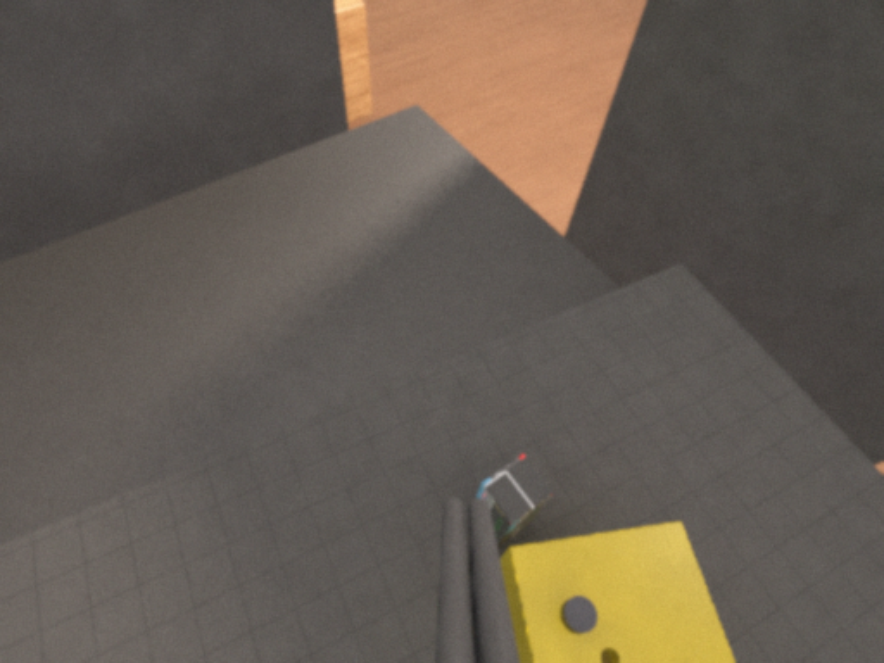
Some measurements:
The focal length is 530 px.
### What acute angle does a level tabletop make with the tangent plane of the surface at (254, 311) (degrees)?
0

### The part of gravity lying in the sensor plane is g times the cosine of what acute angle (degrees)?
57

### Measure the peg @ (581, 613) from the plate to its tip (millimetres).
8

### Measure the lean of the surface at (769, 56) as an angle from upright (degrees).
0

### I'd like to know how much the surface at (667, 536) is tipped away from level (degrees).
0

